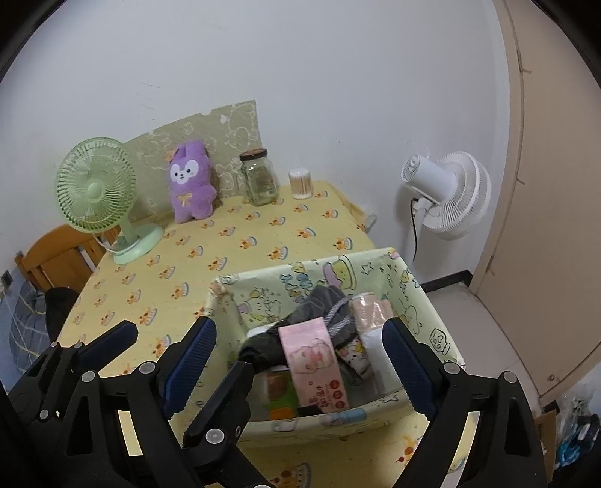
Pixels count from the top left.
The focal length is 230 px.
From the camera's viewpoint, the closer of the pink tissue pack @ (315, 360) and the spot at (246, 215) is the pink tissue pack @ (315, 360).
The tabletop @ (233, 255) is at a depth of 429 mm.
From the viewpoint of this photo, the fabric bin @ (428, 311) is 165 mm away.
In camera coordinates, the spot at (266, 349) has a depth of 175 mm.
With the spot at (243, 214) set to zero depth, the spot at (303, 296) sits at -321 mm.
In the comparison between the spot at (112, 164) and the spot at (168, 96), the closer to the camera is the spot at (112, 164).
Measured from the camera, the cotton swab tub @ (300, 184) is 573 mm away.
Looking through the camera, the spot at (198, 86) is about 462 mm away.
